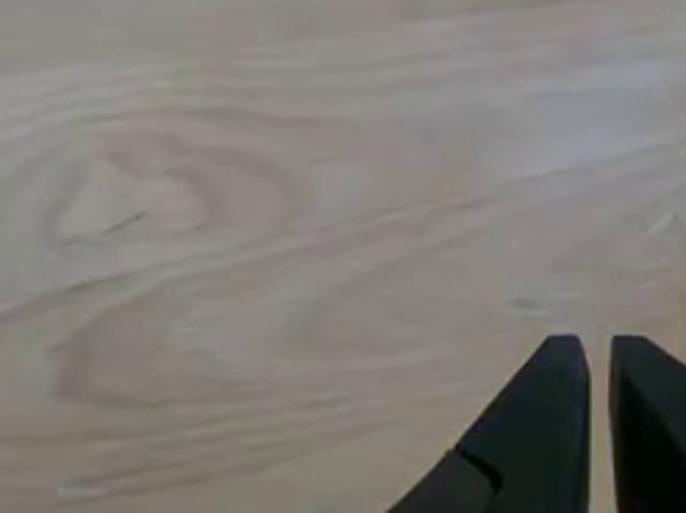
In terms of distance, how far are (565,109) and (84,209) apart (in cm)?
12.2

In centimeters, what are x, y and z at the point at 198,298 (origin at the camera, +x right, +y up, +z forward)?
(-2.9, -0.8, 19.8)

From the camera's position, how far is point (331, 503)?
198 mm

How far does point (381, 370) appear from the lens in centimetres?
20.6

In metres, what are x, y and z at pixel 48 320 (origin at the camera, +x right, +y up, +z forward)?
(-0.056, -0.012, 0.189)

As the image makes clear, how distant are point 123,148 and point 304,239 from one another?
42mm

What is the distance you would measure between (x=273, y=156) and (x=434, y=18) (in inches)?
2.28

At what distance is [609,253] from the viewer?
0.756 feet

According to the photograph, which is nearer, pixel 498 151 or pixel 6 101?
pixel 6 101

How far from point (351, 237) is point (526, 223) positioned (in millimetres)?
47

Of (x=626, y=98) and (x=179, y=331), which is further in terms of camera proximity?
(x=626, y=98)

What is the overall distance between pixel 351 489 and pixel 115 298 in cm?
6.4

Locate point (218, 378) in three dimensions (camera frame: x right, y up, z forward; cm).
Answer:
(-2.5, -2.5, 19.6)

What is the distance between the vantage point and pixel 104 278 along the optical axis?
7.59 inches

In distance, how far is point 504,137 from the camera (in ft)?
0.746

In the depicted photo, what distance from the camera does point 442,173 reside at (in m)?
0.220

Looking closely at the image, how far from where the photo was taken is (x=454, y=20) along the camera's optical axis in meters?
0.229

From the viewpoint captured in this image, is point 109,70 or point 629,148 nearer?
point 109,70

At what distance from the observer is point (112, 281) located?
19.3cm

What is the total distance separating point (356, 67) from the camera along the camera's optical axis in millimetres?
219

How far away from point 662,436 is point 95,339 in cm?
13.6
